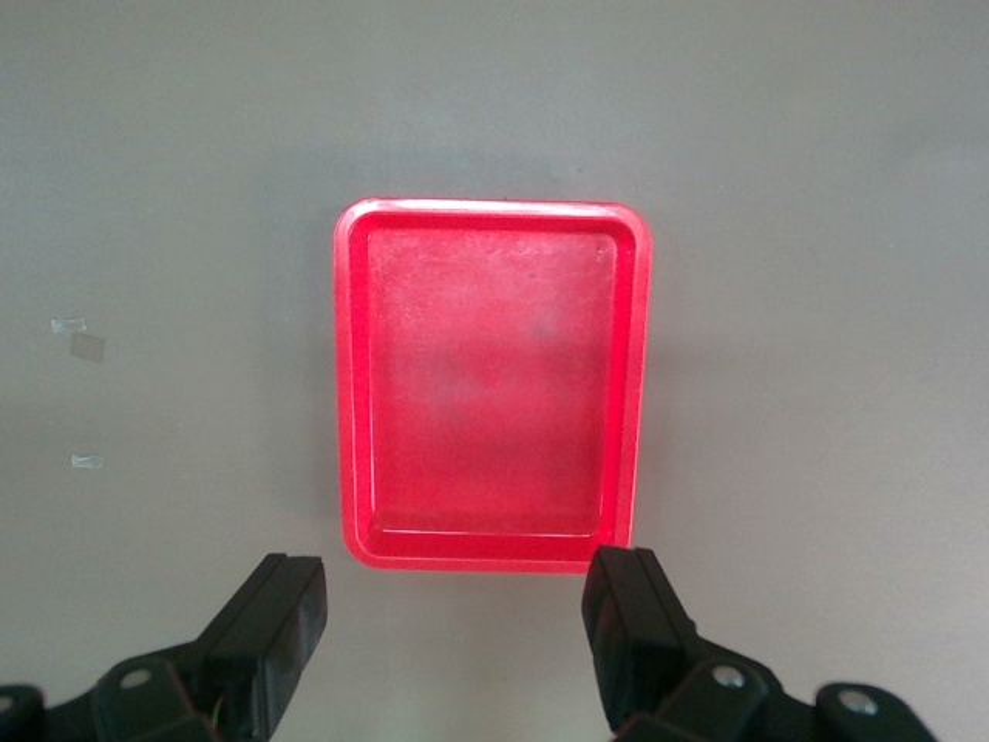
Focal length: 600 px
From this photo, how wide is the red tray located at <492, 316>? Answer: ~262 millimetres
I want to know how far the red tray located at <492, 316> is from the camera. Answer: ~535 millimetres
